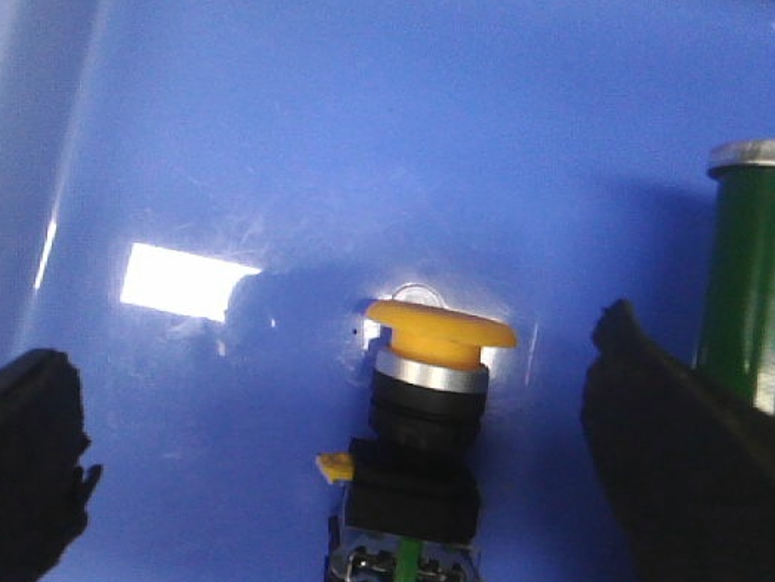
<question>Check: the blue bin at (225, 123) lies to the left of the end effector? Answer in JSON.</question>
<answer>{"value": true}</answer>
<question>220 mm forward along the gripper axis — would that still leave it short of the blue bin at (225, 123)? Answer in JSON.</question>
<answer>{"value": false}</answer>
